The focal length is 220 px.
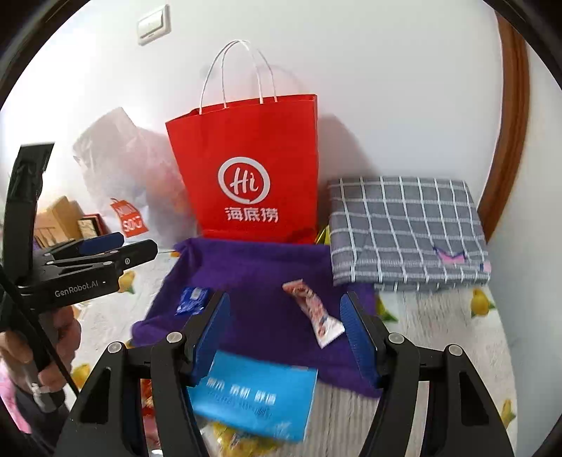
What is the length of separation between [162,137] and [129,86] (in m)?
0.176

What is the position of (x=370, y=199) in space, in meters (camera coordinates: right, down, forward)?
(0.168, -0.078, 0.399)

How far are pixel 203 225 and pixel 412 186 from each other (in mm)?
435

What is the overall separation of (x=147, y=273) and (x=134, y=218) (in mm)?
122

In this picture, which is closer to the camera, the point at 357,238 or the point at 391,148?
the point at 357,238

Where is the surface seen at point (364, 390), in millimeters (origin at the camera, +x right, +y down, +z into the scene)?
(100, 191, 211)

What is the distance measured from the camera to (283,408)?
17.0 cm

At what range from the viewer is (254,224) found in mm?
382

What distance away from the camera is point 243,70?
0.310 meters

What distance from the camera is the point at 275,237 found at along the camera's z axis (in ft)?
1.288

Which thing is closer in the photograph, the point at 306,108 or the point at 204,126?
the point at 306,108

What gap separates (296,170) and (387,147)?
0.733ft

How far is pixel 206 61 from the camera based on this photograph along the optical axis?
0.294 m

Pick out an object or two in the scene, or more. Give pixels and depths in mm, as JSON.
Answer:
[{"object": "pink-and-white snack bar", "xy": [313, 313], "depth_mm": 291}, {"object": "red paper bag", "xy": [246, 169], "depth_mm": 307}]

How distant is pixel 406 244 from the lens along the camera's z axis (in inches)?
13.06

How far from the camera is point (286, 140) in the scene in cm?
27.3

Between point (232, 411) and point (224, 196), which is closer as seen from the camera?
point (232, 411)

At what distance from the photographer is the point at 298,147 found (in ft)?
0.914
